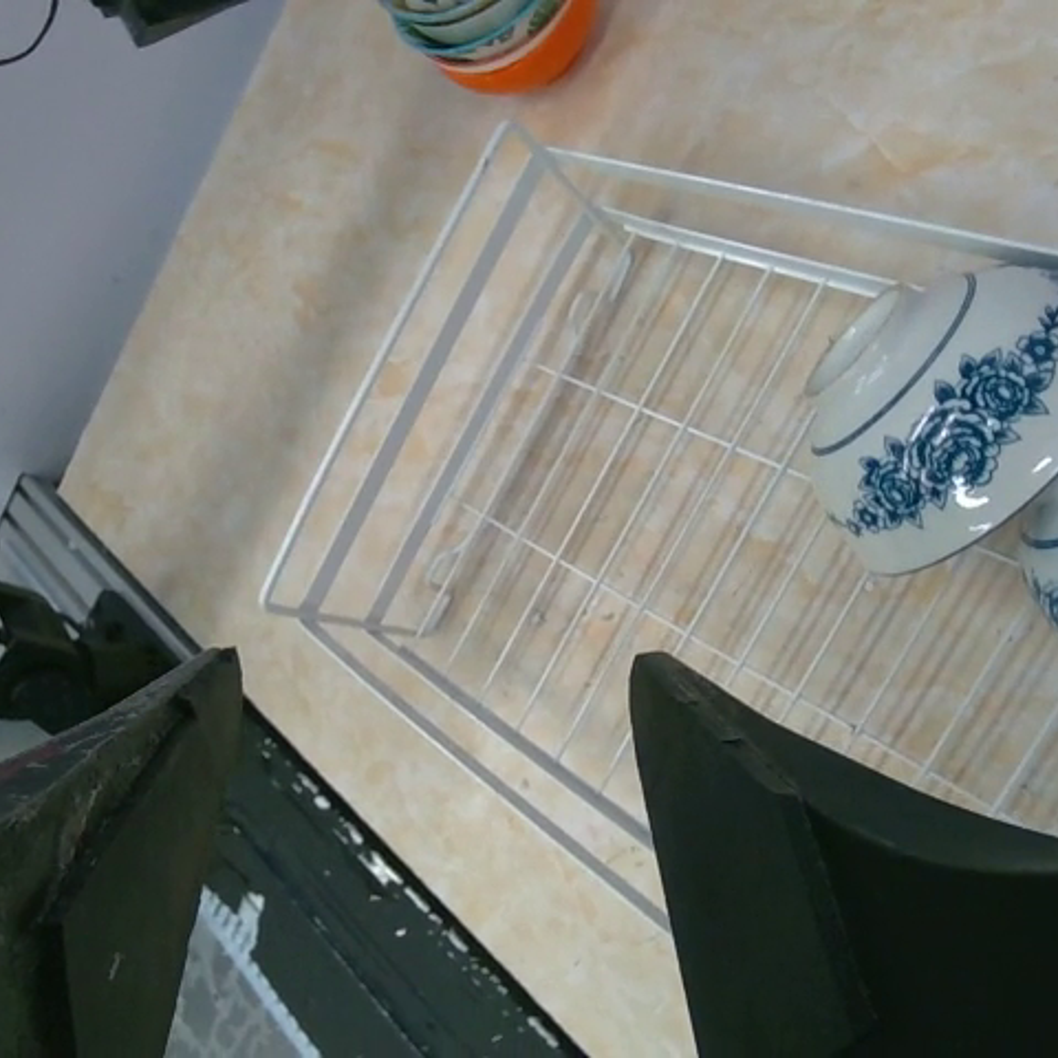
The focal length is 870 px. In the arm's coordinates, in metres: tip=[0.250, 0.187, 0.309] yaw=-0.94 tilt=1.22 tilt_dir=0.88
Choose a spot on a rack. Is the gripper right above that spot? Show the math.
Rack: at (558, 490)
Going straight down, the gripper lands at: (816, 727)
Gap right in the picture ≈ -0.125 m
Gap up in the picture ≈ 0.136 m
Picture right, in the arm's axes = (cos(yaw), sin(yaw)) = (cos(-0.94), sin(-0.94)) = (0.590, -0.808)
Picture up, in the arm's axes = (-sin(yaw), cos(yaw)) = (0.808, 0.590)
Move = gap right × picture right + gap up × picture up = -0.125 × (0.590, -0.808) + 0.136 × (0.808, 0.590) = (0.036, 0.181) m
New position = tip + move = (0.250, 0.187) + (0.036, 0.181) = (0.286, 0.368) m
Length of the move = √(0.036² + 0.181²) = 0.185 m
Lined up (within 0.02 m)? 0.185 ≥ 0.02, so no
